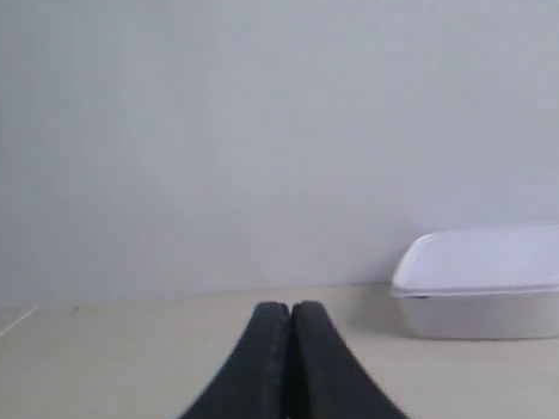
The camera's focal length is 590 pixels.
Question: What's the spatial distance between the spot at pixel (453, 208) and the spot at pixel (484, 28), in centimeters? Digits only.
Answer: 20.3

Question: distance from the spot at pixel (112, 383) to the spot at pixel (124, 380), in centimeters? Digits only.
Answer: 1.6

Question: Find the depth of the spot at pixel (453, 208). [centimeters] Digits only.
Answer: 67.7

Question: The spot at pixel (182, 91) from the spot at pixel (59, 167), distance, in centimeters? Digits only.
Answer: 23.8

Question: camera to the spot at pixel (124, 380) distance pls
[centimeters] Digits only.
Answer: 75.3

